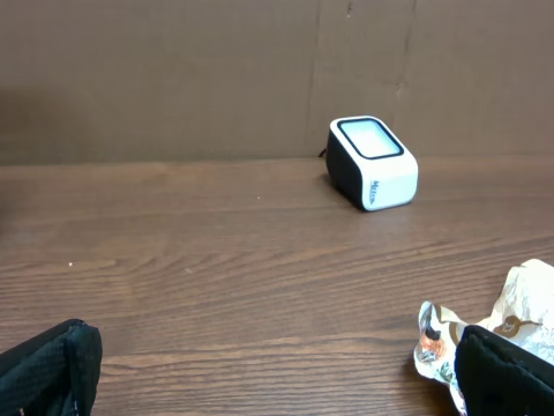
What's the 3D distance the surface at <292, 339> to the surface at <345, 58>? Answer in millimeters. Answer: About 437 mm
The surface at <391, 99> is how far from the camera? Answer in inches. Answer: About 24.1 in
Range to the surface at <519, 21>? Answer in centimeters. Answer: About 57.6 cm
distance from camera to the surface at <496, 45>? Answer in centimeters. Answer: About 59.1 cm
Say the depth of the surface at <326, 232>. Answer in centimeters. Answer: About 44.4 cm
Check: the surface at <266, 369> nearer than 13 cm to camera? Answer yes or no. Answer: No
